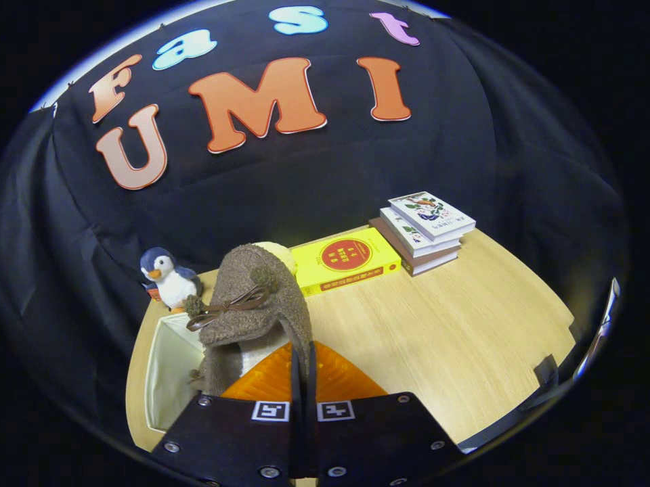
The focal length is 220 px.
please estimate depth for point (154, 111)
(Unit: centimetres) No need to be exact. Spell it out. Thirty-nine centimetres.
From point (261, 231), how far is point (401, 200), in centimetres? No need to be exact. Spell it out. Forty-eight centimetres.
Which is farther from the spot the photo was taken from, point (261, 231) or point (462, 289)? Point (261, 231).
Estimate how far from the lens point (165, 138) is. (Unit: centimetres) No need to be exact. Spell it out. Forty-six centimetres.
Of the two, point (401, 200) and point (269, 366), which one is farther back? Point (401, 200).
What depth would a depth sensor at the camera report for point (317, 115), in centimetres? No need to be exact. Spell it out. Fifty-four centimetres.
